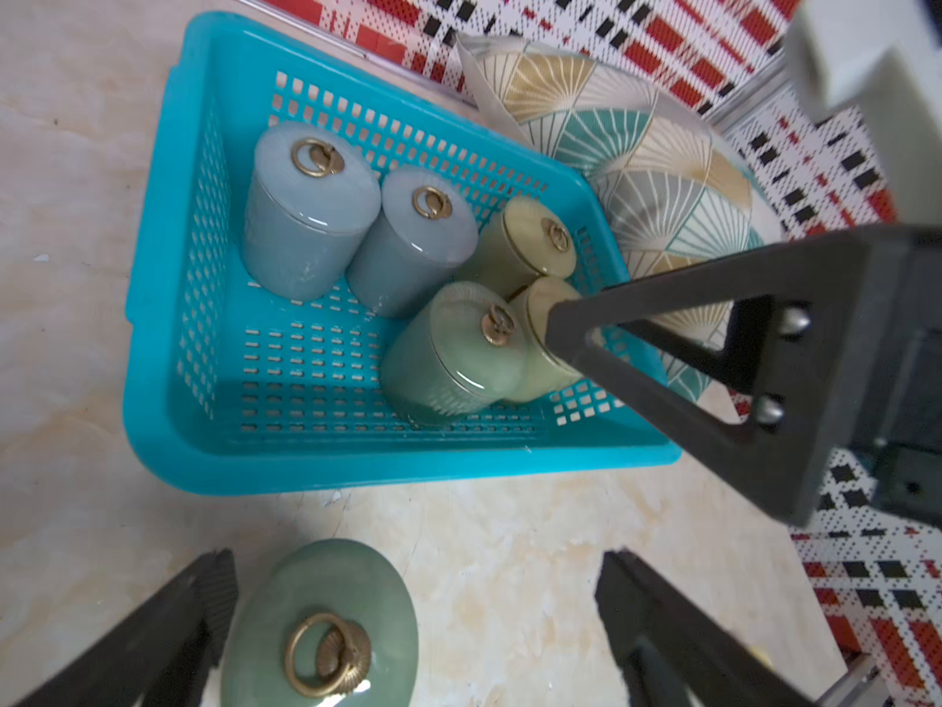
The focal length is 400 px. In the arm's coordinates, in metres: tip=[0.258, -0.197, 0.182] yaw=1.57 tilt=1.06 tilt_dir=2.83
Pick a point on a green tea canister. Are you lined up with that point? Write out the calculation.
Green tea canister: pixel (322, 623)
Where the gripper would land if lowered vertically: (312, 579)
Gap right in the image ≈ 0.004 m
Gap up in the image ≈ -0.014 m
Image right, in the arm's axes = (cos(yaw), sin(yaw)) = (cos(1.57), sin(1.57)) = (0.001, 1.000)
Image up, in the arm's axes = (-sin(yaw), cos(yaw)) = (-1.000, 0.001)
Move = gap right × image right + gap up × image up = 0.004 × (0.001, 1.000) + (-0.014) × (-1.000, 0.001) = (0.014, 0.004) m
Target = tip + move = (0.258, -0.197) + (0.014, 0.004) = (0.272, -0.193) m
Length of the move = √(0.014² + 0.004²) = 0.015 m
Lined up (within 0.02 m)? 0.015 < 0.02, so yes
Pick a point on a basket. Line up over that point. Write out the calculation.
Basket: pixel (394, 472)
Where the gripper would land if lowered vertically: (312, 579)
Gap right in the image ≈ 0.027 m
Gap up in the image ≈ 0.039 m
Image right, in the arm's axes = (cos(yaw), sin(yaw)) = (cos(1.57), sin(1.57)) = (0.001, 1.000)
Image up, in the arm's axes = (-sin(yaw), cos(yaw)) = (-1.000, 0.001)
Move = gap right × image right + gap up × image up = 0.027 × (0.001, 1.000) + 0.039 × (-1.000, 0.001) = (-0.039, 0.027) m
Target = tip + move = (0.258, -0.197) + (-0.039, 0.027) = (0.219, -0.170) m
Length of the move = √((-0.039)² + 0.027²) = 0.047 m
Already lined up (within 0.02 m)? 0.047 ≥ 0.02, so no
